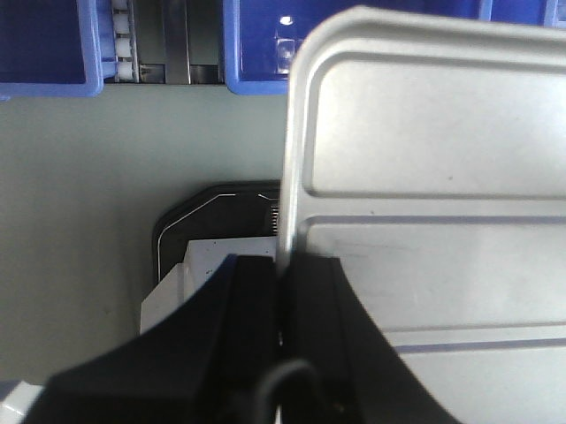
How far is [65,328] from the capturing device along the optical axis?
1.046 metres

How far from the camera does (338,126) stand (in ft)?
0.406

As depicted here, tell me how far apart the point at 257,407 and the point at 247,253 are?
98.9cm

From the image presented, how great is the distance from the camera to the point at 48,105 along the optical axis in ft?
3.221

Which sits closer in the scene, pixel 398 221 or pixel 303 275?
pixel 303 275

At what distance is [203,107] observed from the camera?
94.5 centimetres

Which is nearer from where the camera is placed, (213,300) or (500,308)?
(213,300)

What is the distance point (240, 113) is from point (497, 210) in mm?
876

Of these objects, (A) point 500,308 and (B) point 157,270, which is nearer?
(A) point 500,308

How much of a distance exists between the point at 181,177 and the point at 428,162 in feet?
2.630

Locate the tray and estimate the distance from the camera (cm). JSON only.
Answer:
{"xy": [424, 132], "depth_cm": 12.8}

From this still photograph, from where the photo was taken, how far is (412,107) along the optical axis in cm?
12.6

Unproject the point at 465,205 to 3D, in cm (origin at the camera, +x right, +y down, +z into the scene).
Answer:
(6.0, 0.3, 13.7)

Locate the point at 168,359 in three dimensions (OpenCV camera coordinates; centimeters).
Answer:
(-1.7, 2.6, 6.9)

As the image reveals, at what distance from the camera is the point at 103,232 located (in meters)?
0.905

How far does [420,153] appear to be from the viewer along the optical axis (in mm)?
130

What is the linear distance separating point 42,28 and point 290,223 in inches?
38.64

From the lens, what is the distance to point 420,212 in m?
0.135
